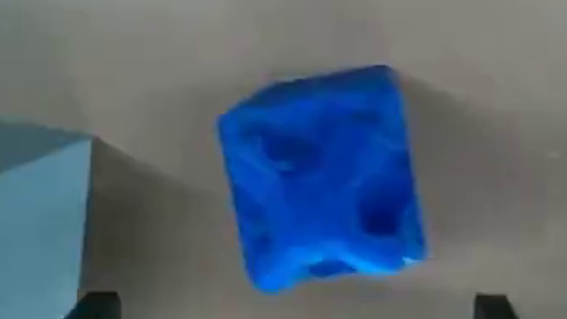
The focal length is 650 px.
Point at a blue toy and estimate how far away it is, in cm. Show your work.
Location: (316, 146)
Edge pixels: (234, 196), (410, 164)
Span in the image = √((410 − 234)² + (196 − 164)²) = 179 px
True span ≈ 4.1 cm
Depth = focal length × true span / span in the image = 650 × 4.1 / 179 = 14.9 cm
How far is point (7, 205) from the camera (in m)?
0.183
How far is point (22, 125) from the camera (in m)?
0.232
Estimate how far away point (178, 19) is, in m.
0.224
